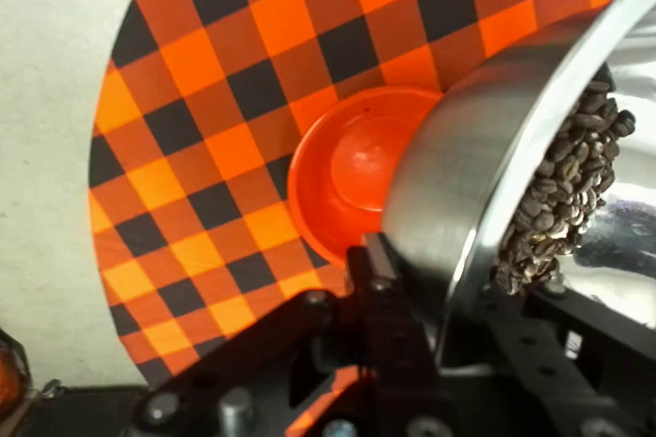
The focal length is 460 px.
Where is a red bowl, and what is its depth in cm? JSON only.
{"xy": [356, 170], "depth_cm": 40.9}
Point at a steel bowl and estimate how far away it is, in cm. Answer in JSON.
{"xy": [468, 137], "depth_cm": 12.1}
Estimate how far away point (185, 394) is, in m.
0.087
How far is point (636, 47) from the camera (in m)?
0.160
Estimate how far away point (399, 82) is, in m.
0.378
